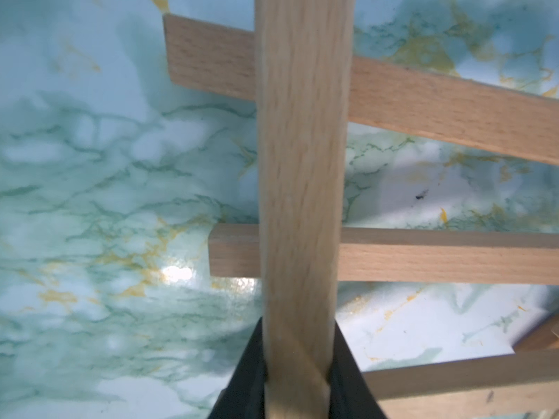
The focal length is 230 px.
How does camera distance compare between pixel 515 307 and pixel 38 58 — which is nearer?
pixel 38 58

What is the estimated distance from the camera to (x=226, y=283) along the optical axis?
12.3 cm

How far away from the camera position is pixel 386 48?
0.10 meters

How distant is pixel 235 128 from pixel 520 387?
0.572 feet

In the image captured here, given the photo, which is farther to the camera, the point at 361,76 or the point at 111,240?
the point at 111,240

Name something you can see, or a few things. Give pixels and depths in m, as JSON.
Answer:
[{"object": "table", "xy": [72, 181], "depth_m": 0.095}]

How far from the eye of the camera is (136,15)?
80 mm

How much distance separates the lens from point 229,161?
0.334 ft

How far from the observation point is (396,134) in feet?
0.36

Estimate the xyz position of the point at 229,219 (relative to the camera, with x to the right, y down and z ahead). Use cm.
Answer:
(-2.3, 0.4, 11.1)

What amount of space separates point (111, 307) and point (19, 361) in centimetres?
4.7

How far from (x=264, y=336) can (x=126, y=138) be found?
0.09 metres

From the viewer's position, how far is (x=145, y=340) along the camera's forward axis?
0.13 m

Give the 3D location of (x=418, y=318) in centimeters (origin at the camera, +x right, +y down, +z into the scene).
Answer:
(9.3, 6.9, 15.6)

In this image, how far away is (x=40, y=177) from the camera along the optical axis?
9.3cm

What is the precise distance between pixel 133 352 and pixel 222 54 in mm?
139

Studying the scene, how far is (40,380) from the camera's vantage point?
125 mm

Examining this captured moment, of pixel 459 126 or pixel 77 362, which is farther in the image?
pixel 77 362
